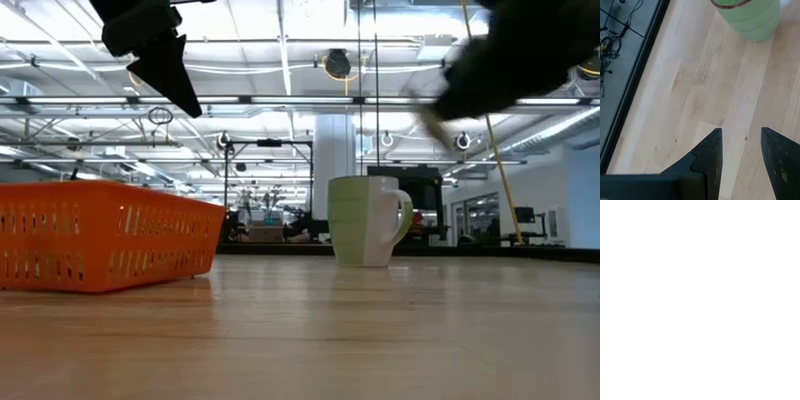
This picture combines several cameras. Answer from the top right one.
the cup at (x=747, y=17) above/below tool axis (wrist cam): Up 7.9 centimeters
gripper advance to level with the cup at (x=747, y=17): 15.9 centimeters
L/R of the cup at (x=747, y=17) w.r.t. gripper: Right
